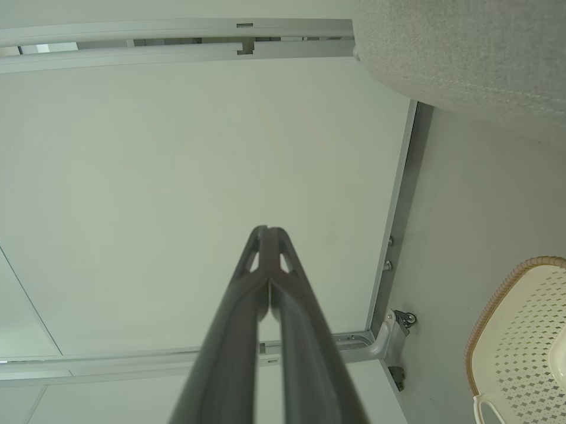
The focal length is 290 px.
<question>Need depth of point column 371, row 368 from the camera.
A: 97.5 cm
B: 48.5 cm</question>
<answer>A</answer>
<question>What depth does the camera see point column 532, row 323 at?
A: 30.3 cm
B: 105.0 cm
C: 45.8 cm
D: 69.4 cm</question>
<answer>C</answer>
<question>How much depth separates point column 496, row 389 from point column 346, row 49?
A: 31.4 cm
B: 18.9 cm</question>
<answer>B</answer>
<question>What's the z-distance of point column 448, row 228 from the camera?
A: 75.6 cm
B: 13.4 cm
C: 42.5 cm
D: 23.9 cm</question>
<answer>A</answer>
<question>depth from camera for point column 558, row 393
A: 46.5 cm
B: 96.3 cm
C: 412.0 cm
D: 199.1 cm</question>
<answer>A</answer>
